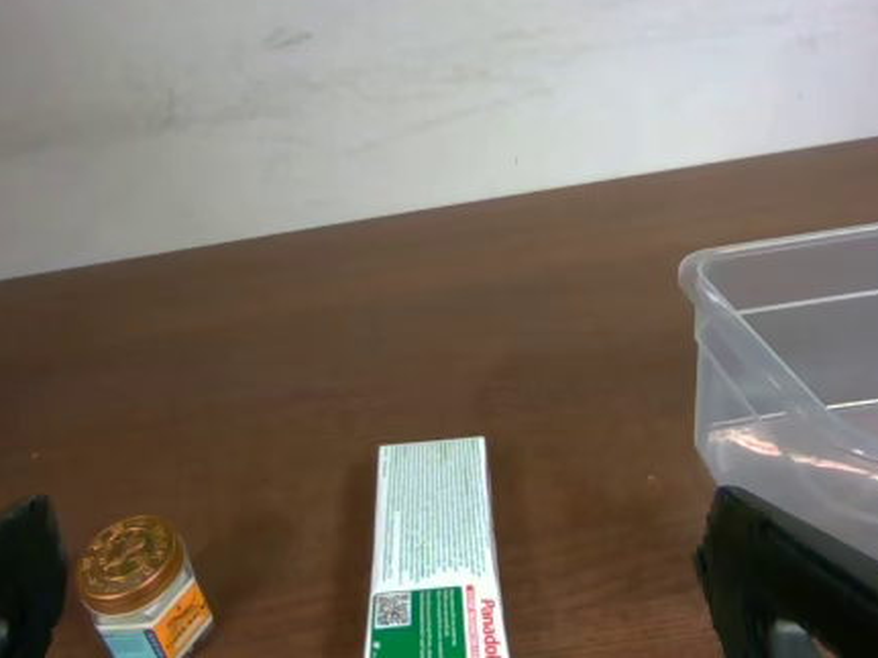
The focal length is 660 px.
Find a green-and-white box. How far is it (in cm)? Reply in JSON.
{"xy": [436, 559], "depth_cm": 25.7}
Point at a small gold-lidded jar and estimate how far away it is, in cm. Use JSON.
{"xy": [139, 583], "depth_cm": 23.9}
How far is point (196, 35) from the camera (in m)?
0.548
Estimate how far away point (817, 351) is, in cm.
31.3
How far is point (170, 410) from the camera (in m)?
0.414
